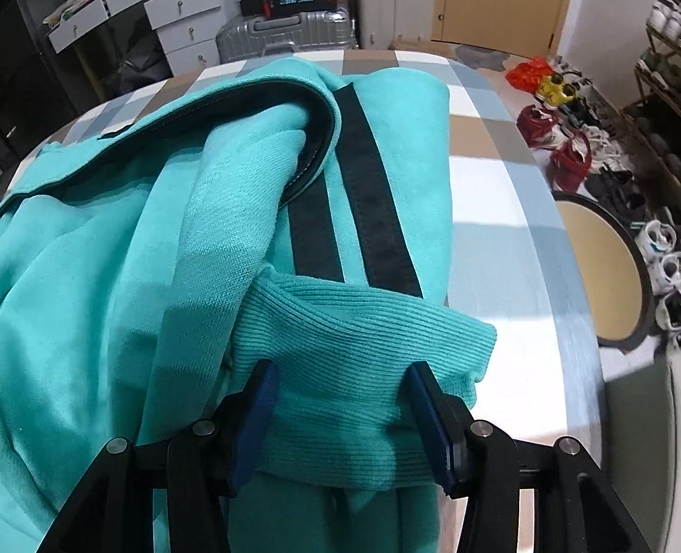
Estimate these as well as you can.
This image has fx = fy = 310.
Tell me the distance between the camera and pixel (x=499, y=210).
163 millimeters

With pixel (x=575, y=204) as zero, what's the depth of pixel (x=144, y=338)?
-263 millimeters

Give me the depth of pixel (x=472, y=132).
205 millimeters

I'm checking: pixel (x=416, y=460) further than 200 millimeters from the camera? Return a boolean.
False

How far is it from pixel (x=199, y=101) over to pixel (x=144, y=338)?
119 millimeters

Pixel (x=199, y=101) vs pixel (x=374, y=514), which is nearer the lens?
Pixel (x=374, y=514)

